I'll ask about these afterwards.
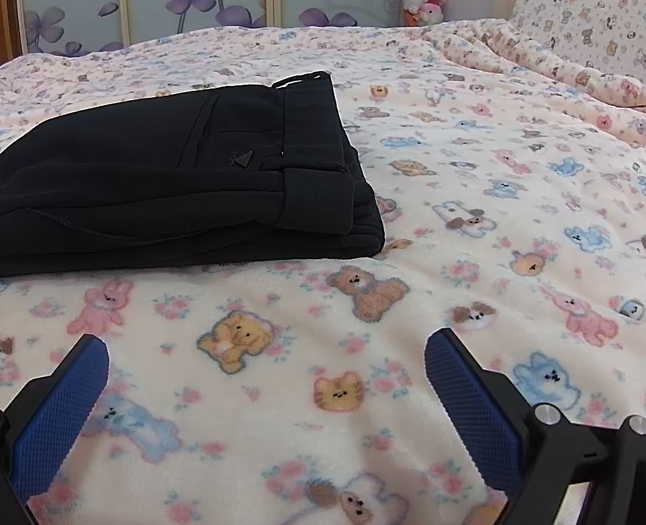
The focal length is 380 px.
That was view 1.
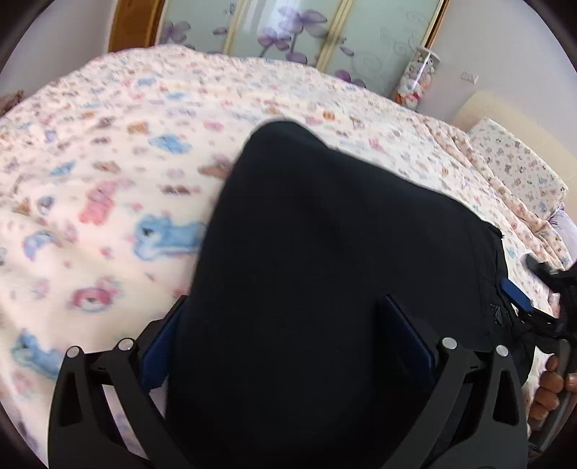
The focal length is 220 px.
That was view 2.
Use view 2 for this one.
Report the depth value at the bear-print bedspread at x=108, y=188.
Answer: Approximately 12.1 centimetres.
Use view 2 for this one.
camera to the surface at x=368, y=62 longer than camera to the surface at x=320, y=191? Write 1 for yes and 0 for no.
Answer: 1
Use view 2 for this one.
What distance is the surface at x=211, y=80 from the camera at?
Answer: It's about 41.1 centimetres away.
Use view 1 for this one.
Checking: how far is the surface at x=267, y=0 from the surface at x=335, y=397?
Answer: That's roughly 220.2 centimetres.
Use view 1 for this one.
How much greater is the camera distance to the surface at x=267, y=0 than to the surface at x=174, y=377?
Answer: I'd say 159.5 centimetres.
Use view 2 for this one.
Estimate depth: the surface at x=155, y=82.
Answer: Estimated at 31.0 centimetres.
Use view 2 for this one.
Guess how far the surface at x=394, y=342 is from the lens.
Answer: It's about 8.9 centimetres away.
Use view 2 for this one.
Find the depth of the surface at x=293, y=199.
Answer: About 12.9 centimetres.
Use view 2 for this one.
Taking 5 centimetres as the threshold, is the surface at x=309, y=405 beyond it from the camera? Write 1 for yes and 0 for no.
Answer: 1
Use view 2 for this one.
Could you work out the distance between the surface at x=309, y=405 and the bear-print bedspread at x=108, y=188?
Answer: About 18.5 centimetres apart.
